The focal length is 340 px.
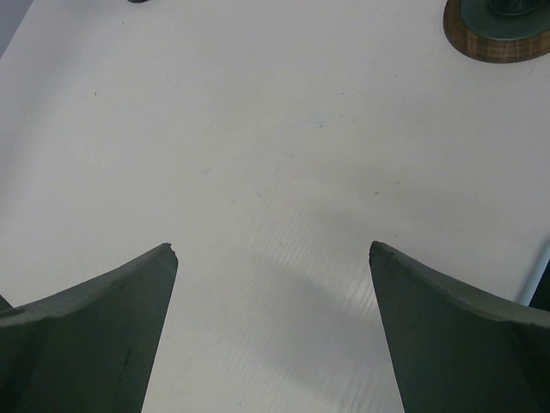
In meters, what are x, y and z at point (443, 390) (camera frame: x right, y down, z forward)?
(0.043, 0.046, 0.085)

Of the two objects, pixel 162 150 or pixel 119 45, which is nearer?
pixel 162 150

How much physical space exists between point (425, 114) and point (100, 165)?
13.73 inches

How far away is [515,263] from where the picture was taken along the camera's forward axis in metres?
0.208

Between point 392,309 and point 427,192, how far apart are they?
14.5 centimetres

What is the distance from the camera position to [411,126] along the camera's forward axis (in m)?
0.258

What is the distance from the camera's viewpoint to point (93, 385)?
0.272 ft

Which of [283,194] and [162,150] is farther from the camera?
[162,150]

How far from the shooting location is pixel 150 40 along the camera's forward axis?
418 millimetres

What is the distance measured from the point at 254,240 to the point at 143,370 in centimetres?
17.6

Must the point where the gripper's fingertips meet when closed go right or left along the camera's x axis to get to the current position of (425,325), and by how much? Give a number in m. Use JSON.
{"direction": "right", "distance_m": 0.044}

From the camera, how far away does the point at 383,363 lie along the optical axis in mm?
222

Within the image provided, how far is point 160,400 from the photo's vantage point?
0.279 m

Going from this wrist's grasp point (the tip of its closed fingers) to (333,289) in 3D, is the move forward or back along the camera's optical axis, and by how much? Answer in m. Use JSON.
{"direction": "forward", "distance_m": 0.099}

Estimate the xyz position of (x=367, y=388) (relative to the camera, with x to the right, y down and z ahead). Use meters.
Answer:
(0.061, 0.118, 0.222)

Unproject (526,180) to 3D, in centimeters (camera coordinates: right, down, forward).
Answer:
(16.5, -2.0, 21.9)

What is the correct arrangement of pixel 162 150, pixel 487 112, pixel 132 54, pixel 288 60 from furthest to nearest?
pixel 132 54 → pixel 162 150 → pixel 288 60 → pixel 487 112

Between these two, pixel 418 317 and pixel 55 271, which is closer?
pixel 418 317

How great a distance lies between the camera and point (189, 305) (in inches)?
11.51

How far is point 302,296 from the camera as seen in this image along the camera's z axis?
0.839 feet

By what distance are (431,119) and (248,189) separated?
15.9 cm

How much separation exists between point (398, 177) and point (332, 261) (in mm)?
80

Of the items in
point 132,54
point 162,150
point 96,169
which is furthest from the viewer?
point 132,54

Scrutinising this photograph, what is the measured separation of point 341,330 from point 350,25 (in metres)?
0.265

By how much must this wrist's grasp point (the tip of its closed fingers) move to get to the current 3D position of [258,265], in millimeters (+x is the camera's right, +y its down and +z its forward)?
(-13, 27, 127)

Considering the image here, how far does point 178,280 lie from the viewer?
0.304m

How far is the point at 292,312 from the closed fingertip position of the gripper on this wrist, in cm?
12.2
